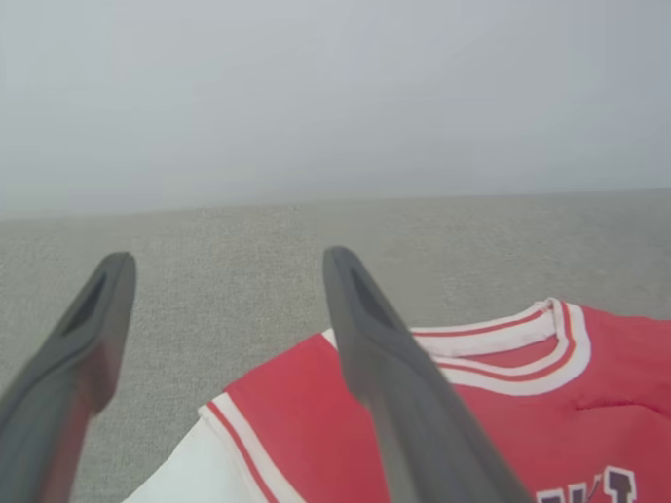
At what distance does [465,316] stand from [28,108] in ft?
1.680

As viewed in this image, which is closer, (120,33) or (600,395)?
(600,395)

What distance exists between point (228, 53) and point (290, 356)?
0.384 m

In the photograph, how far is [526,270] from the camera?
37.8 centimetres

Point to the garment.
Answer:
(606, 399)

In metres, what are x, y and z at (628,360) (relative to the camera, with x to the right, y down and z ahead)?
(0.154, 0.058, 0.281)

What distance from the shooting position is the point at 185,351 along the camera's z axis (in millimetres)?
282

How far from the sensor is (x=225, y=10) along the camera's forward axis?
19.22 inches

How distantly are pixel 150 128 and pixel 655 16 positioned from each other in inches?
24.34

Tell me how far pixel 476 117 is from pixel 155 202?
0.427m

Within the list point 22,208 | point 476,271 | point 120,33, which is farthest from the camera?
point 22,208

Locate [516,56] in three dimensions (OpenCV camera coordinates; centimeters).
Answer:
(21.3, -23.3, 59.5)

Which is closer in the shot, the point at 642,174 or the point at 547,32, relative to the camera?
the point at 547,32

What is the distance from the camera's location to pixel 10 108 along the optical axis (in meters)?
0.490

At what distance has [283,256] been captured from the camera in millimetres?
372

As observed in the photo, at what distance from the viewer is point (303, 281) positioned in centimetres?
34.7

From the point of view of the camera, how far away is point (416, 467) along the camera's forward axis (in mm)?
66

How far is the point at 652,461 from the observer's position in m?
0.226
